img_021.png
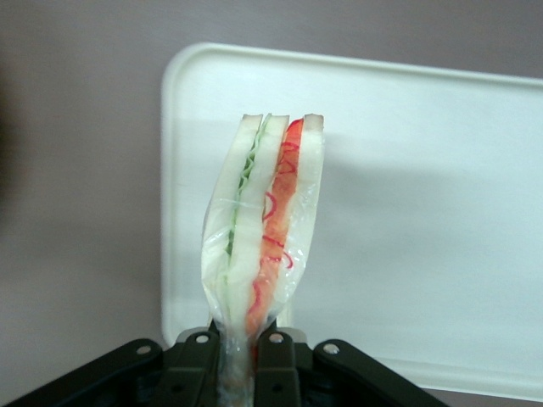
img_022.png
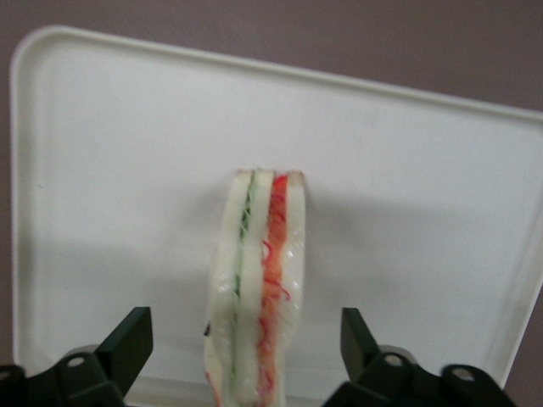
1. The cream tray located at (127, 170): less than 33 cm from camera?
yes
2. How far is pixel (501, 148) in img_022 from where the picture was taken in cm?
22.5
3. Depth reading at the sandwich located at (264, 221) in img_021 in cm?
14.4
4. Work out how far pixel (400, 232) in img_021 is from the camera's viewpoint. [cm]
26.5
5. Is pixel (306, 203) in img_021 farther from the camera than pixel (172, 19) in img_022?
no
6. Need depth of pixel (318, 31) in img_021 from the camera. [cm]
22.5
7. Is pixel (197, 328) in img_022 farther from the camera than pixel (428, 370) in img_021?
no
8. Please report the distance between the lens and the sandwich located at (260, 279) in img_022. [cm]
17.0
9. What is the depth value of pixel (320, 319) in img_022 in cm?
25.2
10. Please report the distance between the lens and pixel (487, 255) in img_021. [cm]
26.7
